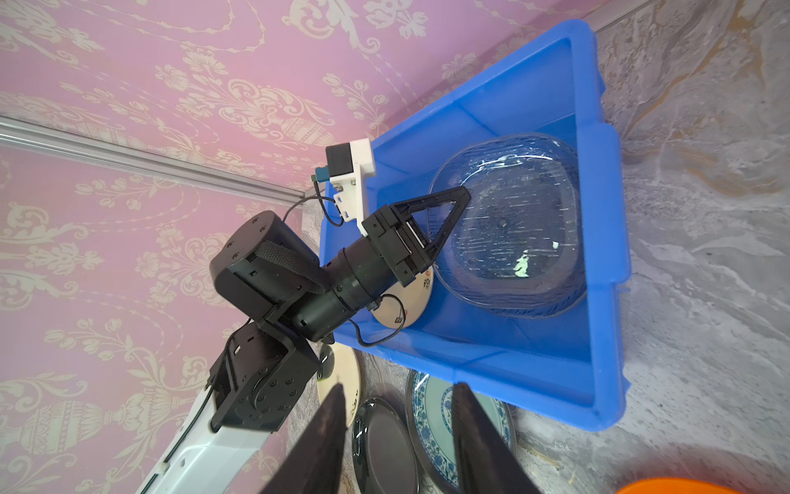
Vertical direction of the black plate at (385, 462) from the plastic bin at (506, 352) in the frame: down
Compared with the plastic bin at (506, 352), the black plate at (385, 462) sits to the left in the photo.
versus the plastic bin at (506, 352), the black plate at (385, 462) in camera depth: farther
